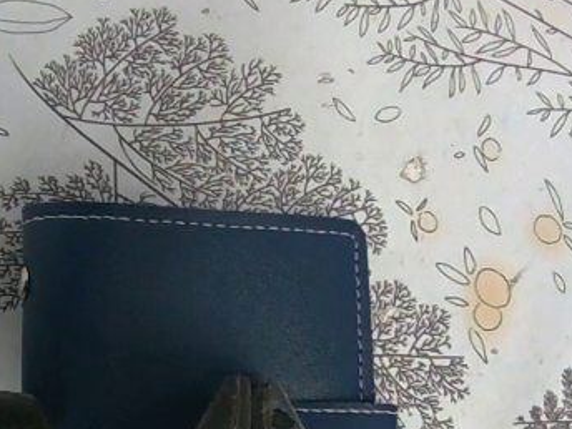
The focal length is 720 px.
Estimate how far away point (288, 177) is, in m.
0.176
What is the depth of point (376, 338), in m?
0.177
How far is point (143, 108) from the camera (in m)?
0.170
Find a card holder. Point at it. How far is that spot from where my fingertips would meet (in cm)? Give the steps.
Where the fingertips would meet: at (252, 398), depth ≈ 14.9 cm
Card holder: at (190, 298), depth ≈ 15.0 cm
Forward = object depth - fingertip depth = 15.0 - 14.9 = 0.1 cm
Right of the fingertips ≈ -1.3 cm
Down from the fingertips ≈ -2.1 cm
Straight-line distance = √(forward² + right² + down²) = √(0.1² + (-1.3)² + (-2.1)²) = 2.5 cm
